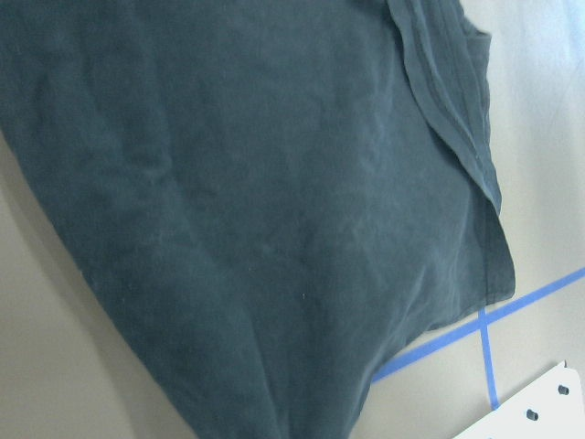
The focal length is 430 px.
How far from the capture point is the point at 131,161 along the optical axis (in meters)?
0.21

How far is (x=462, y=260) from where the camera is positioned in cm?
35.1

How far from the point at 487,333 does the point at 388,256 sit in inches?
6.07

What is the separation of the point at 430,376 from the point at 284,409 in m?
0.14

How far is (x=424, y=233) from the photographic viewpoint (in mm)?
313

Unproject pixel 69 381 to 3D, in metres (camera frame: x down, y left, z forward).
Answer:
(0.076, 0.106, 0.201)

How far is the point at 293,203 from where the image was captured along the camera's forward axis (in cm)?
26.7

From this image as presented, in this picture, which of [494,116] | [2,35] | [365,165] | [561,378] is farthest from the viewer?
[561,378]

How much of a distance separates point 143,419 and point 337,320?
0.12m

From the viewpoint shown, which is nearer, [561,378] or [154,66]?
[154,66]

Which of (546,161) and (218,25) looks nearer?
(218,25)

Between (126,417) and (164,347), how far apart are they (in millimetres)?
39

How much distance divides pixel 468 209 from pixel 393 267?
103mm

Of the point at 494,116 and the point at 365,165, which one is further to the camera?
the point at 494,116

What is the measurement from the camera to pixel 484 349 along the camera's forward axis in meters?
0.37

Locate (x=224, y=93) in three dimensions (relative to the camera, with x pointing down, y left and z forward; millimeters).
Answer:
(-74, 40, 247)

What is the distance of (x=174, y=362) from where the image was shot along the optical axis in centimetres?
22.0

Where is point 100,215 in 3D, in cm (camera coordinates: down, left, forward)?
(-0.3, 9.3, 20.5)

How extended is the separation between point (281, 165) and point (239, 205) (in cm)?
3.8

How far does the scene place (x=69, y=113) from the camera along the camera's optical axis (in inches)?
7.99

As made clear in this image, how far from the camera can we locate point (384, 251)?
29.1cm

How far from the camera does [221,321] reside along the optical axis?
0.23 m

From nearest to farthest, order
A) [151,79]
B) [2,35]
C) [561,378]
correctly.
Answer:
[2,35]
[151,79]
[561,378]
